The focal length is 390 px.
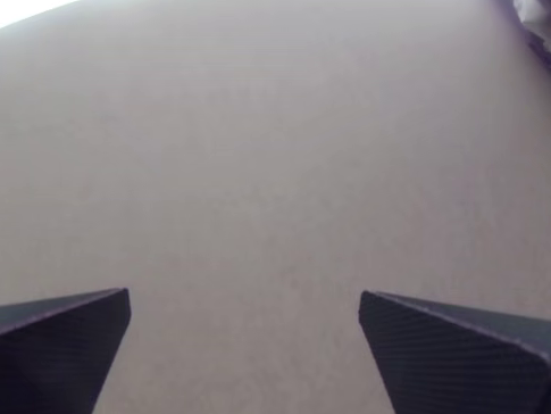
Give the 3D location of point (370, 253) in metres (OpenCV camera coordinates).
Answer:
(0.071, 0.034, 0.284)

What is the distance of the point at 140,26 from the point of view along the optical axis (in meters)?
0.308

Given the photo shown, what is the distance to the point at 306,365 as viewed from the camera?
243mm

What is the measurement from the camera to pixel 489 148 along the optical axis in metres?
0.360

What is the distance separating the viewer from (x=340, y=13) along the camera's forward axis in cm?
37.7

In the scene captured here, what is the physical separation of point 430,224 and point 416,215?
1.5 centimetres

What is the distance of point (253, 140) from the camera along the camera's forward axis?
0.962ft

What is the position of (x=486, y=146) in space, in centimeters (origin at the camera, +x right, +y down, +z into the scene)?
(21.9, -6.1, 36.0)

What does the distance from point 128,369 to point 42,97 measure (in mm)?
216

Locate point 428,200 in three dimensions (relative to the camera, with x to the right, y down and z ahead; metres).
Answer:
(0.130, -0.005, 0.315)

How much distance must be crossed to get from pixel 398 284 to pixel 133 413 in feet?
0.670

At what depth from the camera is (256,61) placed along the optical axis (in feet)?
1.057

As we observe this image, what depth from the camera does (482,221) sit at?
12.74 inches

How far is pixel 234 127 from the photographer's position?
11.54 inches

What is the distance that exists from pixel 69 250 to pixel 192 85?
0.159 meters

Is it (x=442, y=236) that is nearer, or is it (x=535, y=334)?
(x=535, y=334)

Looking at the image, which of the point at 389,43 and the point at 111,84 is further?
the point at 389,43

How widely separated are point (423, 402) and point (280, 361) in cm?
17.5

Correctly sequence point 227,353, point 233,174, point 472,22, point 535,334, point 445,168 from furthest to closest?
point 472,22, point 445,168, point 233,174, point 227,353, point 535,334

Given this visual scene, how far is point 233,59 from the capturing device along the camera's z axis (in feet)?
1.041

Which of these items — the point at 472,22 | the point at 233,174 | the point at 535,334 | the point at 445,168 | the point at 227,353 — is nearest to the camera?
the point at 535,334

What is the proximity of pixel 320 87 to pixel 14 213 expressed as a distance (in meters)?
0.266

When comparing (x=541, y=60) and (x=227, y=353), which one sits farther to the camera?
(x=541, y=60)
